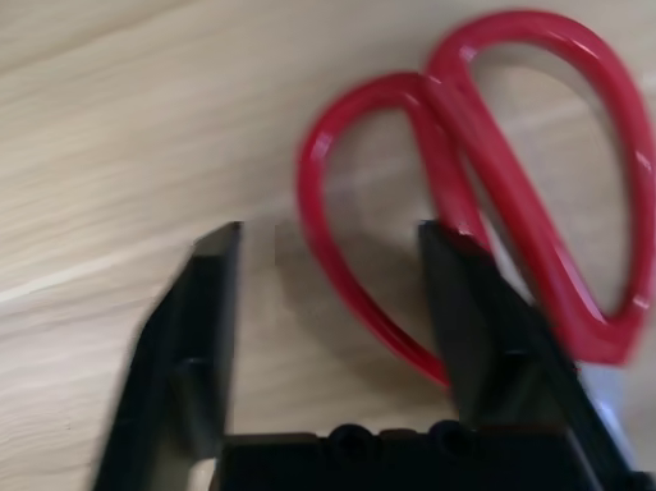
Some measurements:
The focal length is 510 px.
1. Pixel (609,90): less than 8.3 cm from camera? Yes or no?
No.
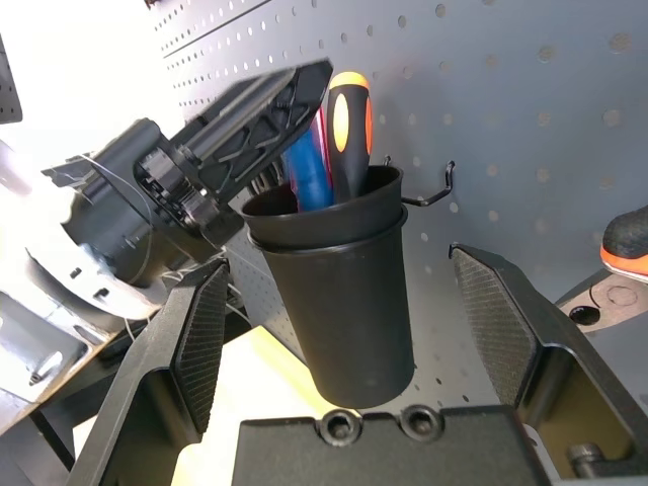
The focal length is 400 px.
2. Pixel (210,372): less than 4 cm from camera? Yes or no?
No.
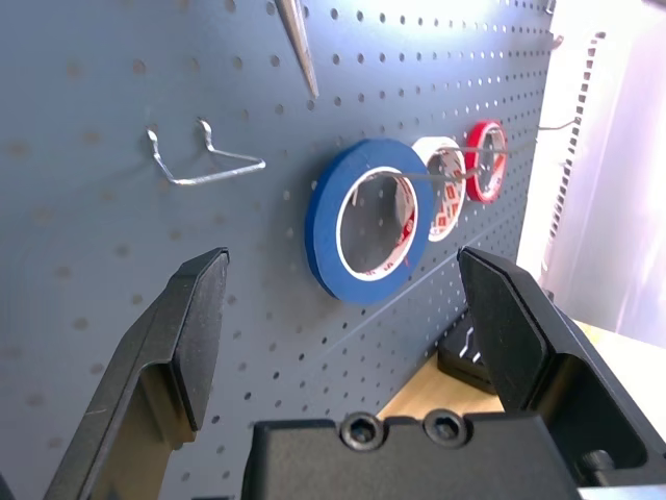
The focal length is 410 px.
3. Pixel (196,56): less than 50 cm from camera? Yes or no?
Yes.
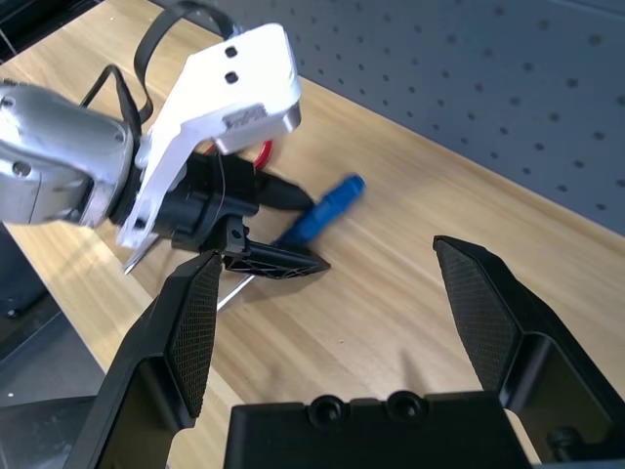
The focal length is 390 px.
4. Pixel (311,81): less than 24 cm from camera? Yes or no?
No.
